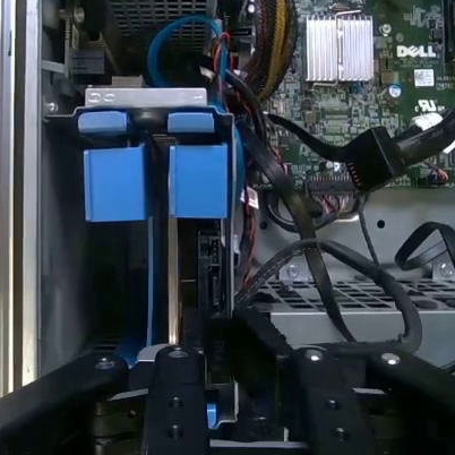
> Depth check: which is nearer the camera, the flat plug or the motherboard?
The flat plug sits closer.
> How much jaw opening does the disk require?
Something like 0.8 inches.
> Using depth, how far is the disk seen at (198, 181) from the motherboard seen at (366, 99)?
Just about 7.3 inches.
